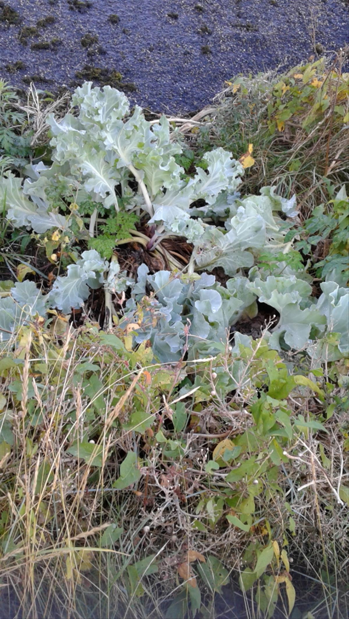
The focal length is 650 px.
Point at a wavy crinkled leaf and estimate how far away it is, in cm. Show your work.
Position in the image: (160, 160)
Endpoints: (153, 197), (161, 116)
Span in the image = sqrt((161 - 153)**2 + (197 - 116)**2) = 81 px
Actual span ~ 23.7 cm
Depth = focal length * actual span / span in the image = 650 * 23.7 / 81 = 190.2 cm
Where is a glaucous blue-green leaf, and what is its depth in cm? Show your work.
Position in the image: (231, 244)
Endpoints: (197, 266), (264, 222)
Span in the image = sqrt((264 - 197)**2 + (266 - 222)**2) = 80 px
Actual span ~ 23.5 cm
Depth = focal length * actual span / span in the image = 650 * 23.5 / 80 = 190.9 cm
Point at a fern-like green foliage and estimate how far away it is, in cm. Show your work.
Position in the image: (113, 233)
Endpoints: (96, 250), (133, 213)
Span in the image = sqrt((133 - 96)**2 + (250 - 213)**2) = 52 px
Actual span ~ 15.0 cm
Depth = focal length * actual span / span in the image = 650 * 15.0 / 52 = 187.5 cm
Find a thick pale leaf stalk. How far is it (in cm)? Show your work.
Position in the image: (142, 189)
Endpoints: (131, 163), (152, 215)
Span in the image = sqrt((152 - 131)**2 + (215 - 163)**2) = 56 px
Actual span ~ 16.5 cm
Depth = focal length * actual span / span in the image = 650 * 16.5 / 56 = 191.5 cm
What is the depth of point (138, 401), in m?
1.492
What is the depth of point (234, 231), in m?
1.886
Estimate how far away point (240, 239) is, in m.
1.903
